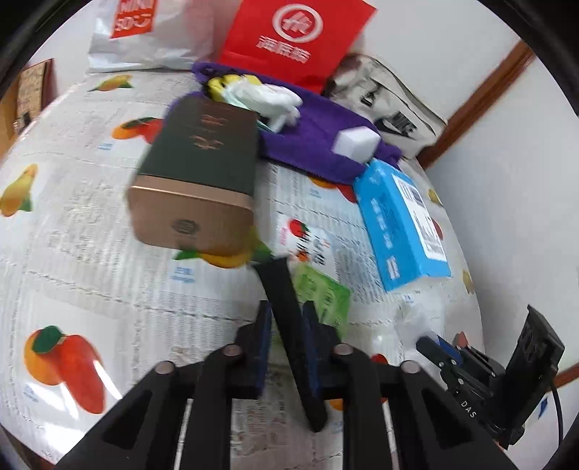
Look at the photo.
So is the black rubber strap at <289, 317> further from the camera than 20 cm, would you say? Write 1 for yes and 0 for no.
0
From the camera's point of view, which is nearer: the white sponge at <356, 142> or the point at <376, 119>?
the white sponge at <356, 142>
